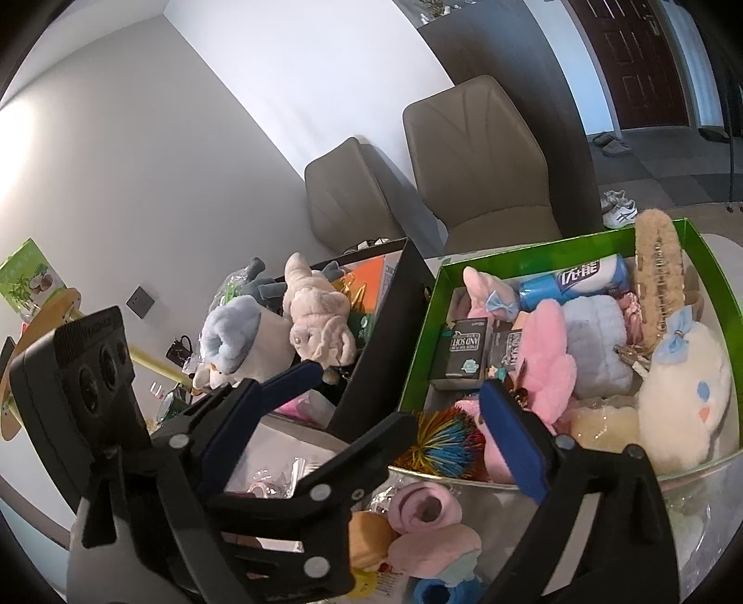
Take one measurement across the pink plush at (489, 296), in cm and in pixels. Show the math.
Physical size ~ 3.8 cm
Opposite edges: (488, 317), (492, 275)
Size in the image = sqrt((492 - 488)**2 + (317 - 275)**2) = 42 px
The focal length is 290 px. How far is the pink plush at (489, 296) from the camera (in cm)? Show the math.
Depth = focal length * physical size / size in the image = 290 * 3.8 / 42 = 26.2 cm
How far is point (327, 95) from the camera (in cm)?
92.9
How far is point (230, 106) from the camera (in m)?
1.003
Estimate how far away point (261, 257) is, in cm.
113.5
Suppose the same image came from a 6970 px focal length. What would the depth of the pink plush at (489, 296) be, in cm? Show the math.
Depth = focal length * physical size / size in the image = 6970 * 3.8 / 42 = 630.6 cm
